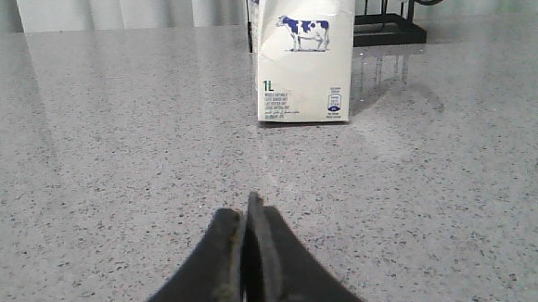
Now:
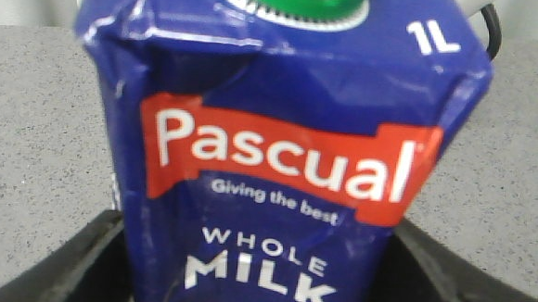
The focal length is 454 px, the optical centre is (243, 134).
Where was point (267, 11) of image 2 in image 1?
out of view
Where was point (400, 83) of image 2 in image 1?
out of view
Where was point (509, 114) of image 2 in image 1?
[497, 36]
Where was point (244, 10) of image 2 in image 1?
out of view
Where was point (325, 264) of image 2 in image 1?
out of view
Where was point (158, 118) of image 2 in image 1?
out of view
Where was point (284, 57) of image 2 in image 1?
out of view
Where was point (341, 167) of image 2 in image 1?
out of view
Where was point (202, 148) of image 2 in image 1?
out of view
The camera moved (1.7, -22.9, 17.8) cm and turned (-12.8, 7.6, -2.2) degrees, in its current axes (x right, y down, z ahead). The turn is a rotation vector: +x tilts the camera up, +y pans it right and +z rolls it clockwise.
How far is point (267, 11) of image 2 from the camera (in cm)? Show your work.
In image 1: out of view, so can't triangulate
Depth by eye ≈ 6.5 cm
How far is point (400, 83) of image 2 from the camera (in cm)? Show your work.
In image 1: out of view, so can't triangulate
Depth by eye ≈ 6.2 cm
